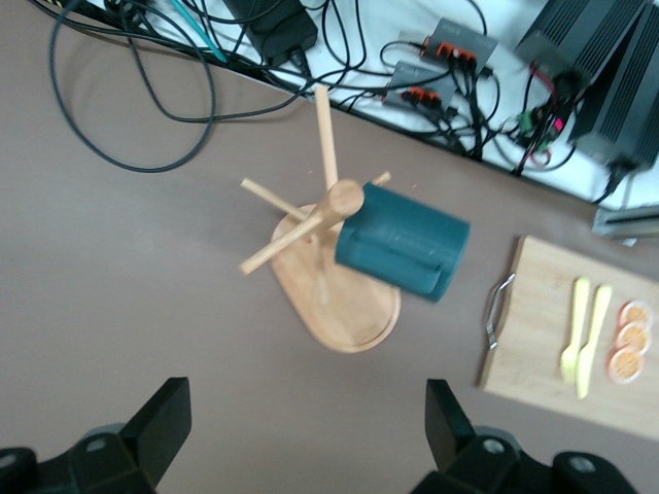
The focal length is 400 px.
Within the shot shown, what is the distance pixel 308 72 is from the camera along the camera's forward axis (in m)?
0.57

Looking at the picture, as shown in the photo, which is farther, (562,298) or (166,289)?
(562,298)

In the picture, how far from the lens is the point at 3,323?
1.600 feet

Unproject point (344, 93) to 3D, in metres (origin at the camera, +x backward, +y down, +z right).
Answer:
(-0.584, -0.232, 0.017)

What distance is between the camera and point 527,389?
592 mm

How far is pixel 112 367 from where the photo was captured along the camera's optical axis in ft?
1.67

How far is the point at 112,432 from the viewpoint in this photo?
0.11m

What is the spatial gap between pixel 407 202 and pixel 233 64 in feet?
1.21

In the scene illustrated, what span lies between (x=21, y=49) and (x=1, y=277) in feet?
0.95

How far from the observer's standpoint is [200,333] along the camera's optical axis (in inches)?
20.83

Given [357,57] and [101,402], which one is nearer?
[101,402]

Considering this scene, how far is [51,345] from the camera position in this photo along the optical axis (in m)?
0.50

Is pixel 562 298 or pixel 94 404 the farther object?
pixel 562 298

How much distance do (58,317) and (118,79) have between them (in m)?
0.32

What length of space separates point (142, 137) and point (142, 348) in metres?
0.28

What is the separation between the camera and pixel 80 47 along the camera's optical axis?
1.699 feet

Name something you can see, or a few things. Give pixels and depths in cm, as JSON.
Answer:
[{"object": "cup", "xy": [404, 242], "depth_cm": 31.5}]

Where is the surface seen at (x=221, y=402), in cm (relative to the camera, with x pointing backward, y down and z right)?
(-52.9, 20.2, -14.8)
